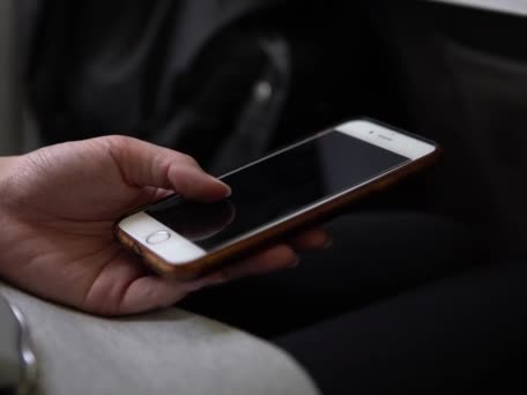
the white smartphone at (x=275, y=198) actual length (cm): 13.0
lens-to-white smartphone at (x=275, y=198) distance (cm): 46.8
